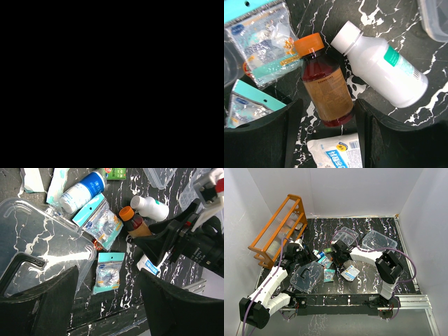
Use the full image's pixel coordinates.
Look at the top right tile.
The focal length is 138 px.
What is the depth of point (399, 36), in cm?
15.3
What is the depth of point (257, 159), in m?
0.063
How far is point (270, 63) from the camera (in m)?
0.158
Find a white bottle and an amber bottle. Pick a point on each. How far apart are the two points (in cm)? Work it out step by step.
White bottle: at (383, 71), depth ≈ 12.6 cm
Amber bottle: at (326, 91), depth ≈ 13.7 cm
Gap in the image plane ≈ 5.7 cm
Depth gap = 13.7 − 12.6 = 1.1 cm
Distance = √(gap in the image plane² + depth gap²) = √(5.7² + 1.1²) = 5.8 cm
